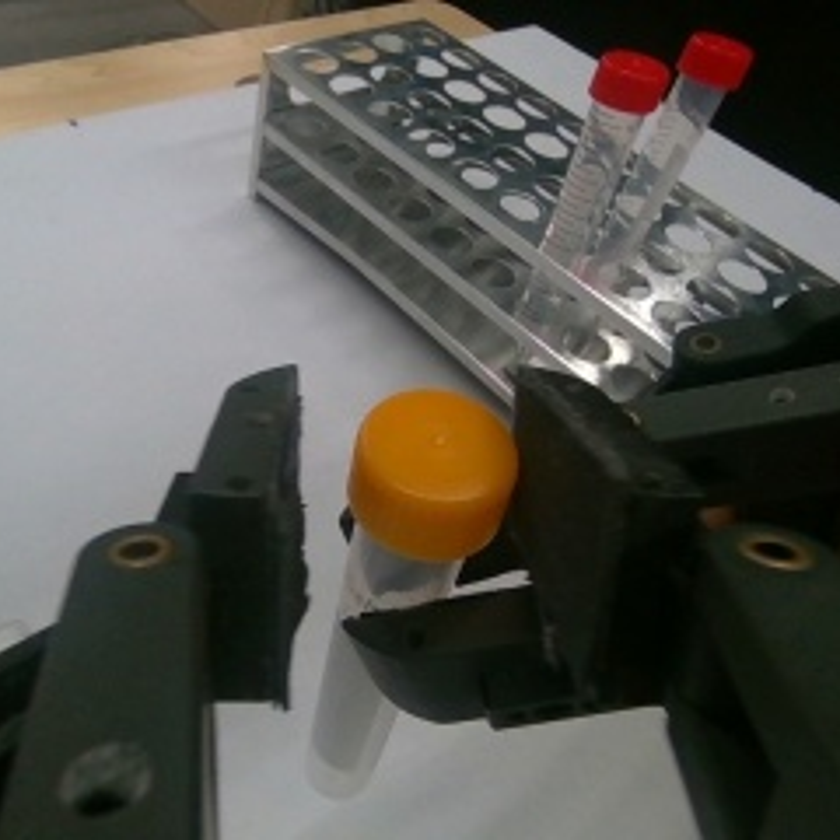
If the gripper ignored the item closer to the image's bottom edge, which of the red cap located at (631, 82) or the orange-capped tube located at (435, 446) would it pick?
[1] the orange-capped tube
[2] the red cap
Answer: 2
Quick one: tapping the orange-capped tube to move it nearer the red cap located at (631, 82). right or left side, as seen in the image?
[1] left
[2] right
Answer: 1
Sweeping a ruler's edge top-to-bottom across the picture, which object does it meet first, the red cap located at (631, 82) or the orange-capped tube?
[1] the orange-capped tube
[2] the red cap
Answer: 2
Shifting the orange-capped tube which way, left or right in the camera view, would widen the horizontal gap between it and the red cap located at (631, 82)?
[1] right
[2] left
Answer: 2
Suppose a radar at the camera lens pinged once. Would the echo off the red cap located at (631, 82) arrive before the echo off the orange-capped tube?
[1] yes
[2] no
Answer: 2
